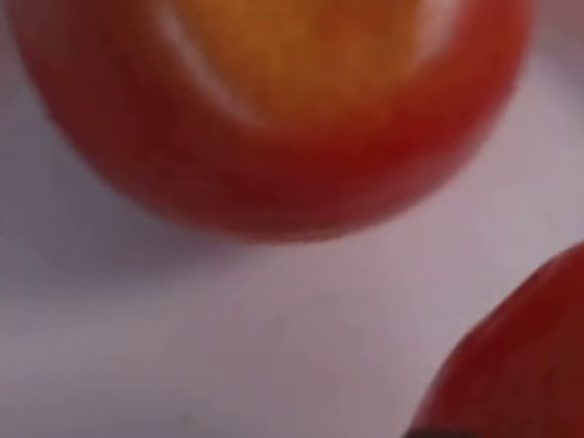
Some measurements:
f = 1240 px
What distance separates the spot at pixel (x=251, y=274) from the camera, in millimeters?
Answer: 226
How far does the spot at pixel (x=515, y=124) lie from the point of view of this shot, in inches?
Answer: 9.4
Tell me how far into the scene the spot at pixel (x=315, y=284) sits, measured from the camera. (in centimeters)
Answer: 22.6
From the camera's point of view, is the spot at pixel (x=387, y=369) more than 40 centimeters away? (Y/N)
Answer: N
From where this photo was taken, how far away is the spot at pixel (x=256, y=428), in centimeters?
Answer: 21.6
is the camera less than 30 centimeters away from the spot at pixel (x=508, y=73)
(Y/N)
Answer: Y
